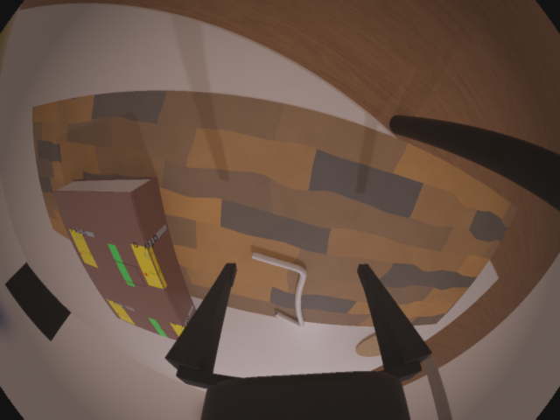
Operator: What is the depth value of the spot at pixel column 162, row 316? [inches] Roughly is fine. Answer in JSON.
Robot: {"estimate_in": 7}
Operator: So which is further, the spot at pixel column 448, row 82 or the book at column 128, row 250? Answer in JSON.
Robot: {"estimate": "spot at pixel column 448, row 82"}
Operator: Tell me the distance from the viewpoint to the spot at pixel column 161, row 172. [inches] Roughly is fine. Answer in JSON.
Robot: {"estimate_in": 6}
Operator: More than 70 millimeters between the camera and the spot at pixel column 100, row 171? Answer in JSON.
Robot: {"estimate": true}
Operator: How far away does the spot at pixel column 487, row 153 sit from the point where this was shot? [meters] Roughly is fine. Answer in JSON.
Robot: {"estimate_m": 0.26}
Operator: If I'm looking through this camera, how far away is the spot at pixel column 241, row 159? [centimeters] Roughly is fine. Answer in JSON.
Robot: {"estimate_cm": 14}
